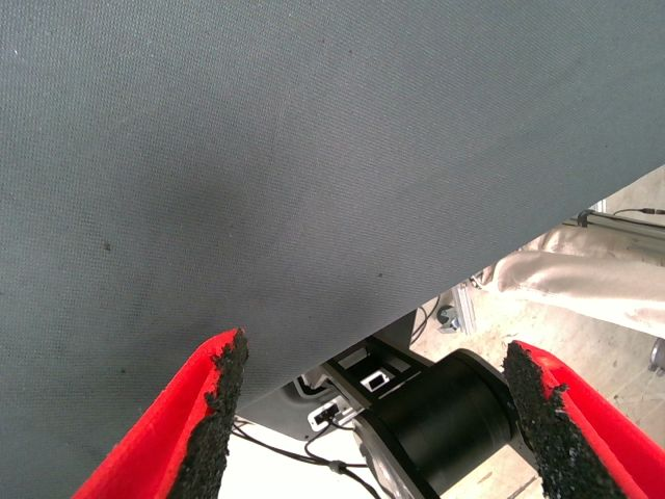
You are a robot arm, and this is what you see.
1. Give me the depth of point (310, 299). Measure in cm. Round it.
17
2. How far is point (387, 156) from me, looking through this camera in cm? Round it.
17
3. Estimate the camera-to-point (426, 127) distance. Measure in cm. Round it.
18
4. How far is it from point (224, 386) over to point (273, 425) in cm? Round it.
86
